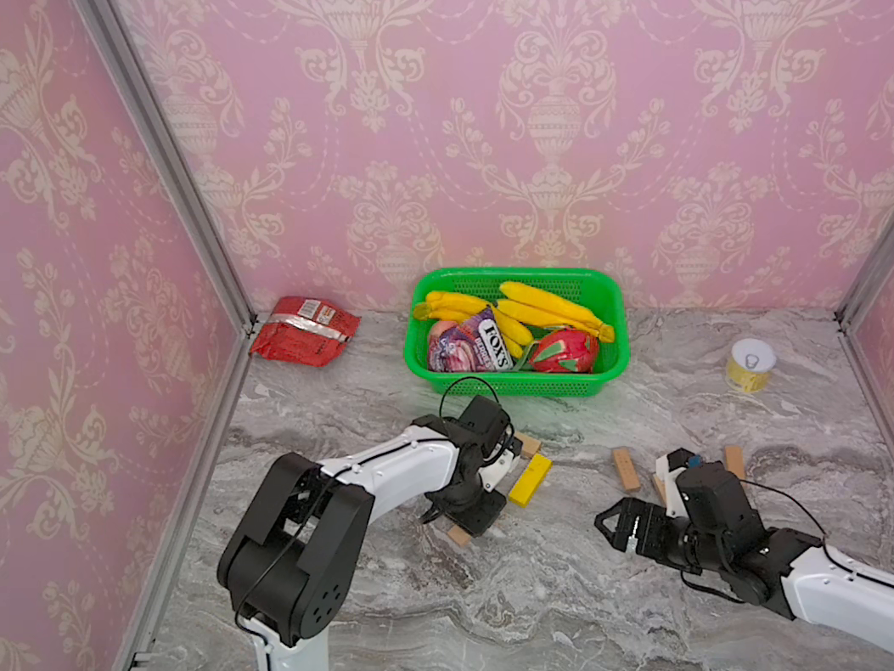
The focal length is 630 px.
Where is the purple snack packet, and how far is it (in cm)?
(477, 343), 108.7 cm
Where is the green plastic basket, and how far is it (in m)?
(605, 295), 1.149 m
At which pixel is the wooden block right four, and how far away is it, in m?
(735, 459), 1.022 m
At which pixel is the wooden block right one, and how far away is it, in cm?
(623, 459), 101.1 cm
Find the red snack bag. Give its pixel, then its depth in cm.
(305, 331), 116.7 cm
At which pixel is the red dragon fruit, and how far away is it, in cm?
(561, 350), 105.6 cm
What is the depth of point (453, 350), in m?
1.072
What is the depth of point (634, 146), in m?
0.988
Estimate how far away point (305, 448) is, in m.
1.045
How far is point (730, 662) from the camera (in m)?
0.830
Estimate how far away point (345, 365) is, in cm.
116.3
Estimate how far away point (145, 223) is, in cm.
94.5
